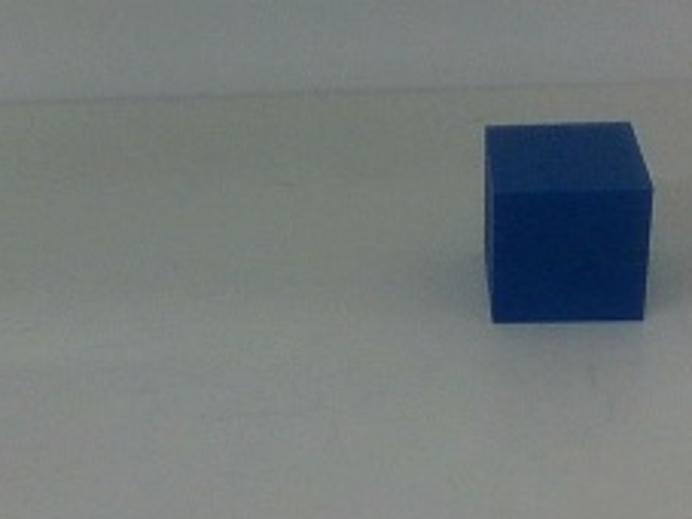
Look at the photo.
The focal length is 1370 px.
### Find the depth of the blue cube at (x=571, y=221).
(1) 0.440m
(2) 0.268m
1

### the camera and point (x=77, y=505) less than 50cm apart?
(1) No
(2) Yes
2

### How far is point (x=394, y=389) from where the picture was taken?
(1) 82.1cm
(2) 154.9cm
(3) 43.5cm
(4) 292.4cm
3

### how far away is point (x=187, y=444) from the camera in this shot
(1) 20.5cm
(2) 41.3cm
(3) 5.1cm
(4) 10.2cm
2

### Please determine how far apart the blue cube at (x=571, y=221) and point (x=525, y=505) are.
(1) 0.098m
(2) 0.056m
1

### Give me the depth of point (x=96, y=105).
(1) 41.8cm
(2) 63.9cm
2

